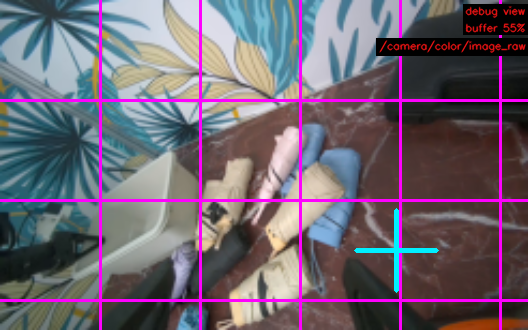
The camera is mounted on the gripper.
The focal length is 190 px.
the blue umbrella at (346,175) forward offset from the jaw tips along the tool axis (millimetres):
215
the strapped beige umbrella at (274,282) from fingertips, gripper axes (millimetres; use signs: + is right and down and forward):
[+22, +207, +124]
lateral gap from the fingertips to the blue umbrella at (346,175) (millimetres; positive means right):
+148
